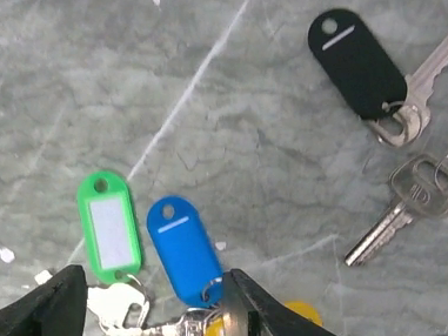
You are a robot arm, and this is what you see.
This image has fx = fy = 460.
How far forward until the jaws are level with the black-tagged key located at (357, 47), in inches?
3.3 inches

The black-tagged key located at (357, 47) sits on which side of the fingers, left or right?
Right

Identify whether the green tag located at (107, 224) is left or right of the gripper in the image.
Left

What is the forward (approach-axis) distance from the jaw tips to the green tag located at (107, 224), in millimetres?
43 millimetres

